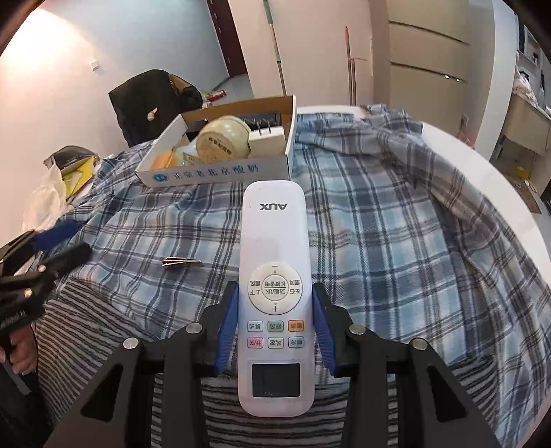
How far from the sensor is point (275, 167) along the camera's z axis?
251 millimetres

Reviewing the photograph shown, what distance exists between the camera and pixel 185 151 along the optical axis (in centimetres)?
29.8

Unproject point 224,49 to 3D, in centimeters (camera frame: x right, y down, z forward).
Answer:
(-94.5, -333.0, 306.0)

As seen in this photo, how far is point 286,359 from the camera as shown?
8.8 centimetres

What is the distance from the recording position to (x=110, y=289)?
0.203 m

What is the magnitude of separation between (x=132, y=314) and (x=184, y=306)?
7.0cm

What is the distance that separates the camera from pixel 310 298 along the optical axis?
0.350 feet

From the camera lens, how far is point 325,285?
17.6cm

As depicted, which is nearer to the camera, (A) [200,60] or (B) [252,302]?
(B) [252,302]

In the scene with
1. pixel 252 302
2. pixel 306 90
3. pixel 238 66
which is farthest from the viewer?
pixel 238 66

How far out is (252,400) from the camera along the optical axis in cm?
7.7

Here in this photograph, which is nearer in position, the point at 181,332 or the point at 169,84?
the point at 181,332

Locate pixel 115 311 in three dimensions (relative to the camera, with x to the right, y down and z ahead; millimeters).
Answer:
(-182, 97, 181)

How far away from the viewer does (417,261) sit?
0.171 m

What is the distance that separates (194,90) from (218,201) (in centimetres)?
136.4

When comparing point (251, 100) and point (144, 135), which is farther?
point (144, 135)

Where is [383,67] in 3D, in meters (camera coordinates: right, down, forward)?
(0.629, -0.915, 0.898)

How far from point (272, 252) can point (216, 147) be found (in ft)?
0.611

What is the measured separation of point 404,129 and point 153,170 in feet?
1.229

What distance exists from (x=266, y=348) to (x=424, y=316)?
14.1cm

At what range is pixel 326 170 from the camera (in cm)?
26.8

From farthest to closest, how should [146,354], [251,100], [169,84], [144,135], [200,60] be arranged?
[200,60]
[144,135]
[169,84]
[251,100]
[146,354]

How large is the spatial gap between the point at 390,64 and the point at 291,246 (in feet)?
4.022
